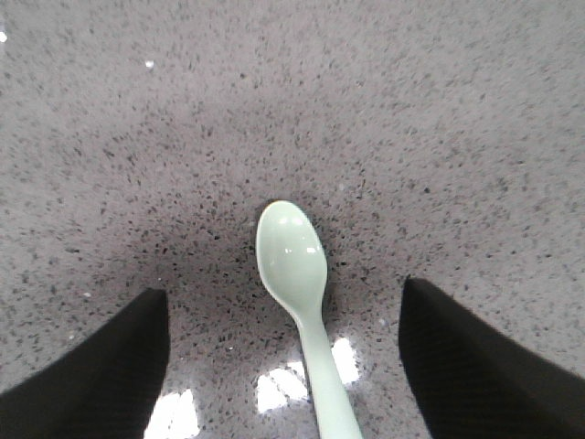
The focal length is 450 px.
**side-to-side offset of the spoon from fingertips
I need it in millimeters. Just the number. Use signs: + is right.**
5

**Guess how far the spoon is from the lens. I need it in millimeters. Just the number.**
221

